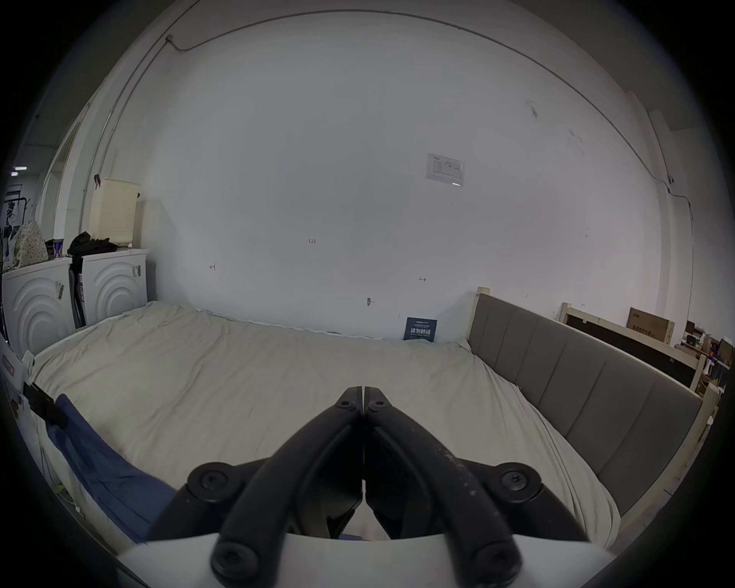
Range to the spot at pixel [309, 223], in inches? 42.5 inches
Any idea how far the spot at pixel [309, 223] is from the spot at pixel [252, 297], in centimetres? 53.6 centimetres
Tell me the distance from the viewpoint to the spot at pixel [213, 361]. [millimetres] 604 millimetres
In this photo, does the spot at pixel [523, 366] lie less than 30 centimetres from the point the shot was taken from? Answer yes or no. no
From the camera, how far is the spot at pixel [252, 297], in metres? 1.143 metres
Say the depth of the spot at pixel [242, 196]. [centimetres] 103.8 centimetres
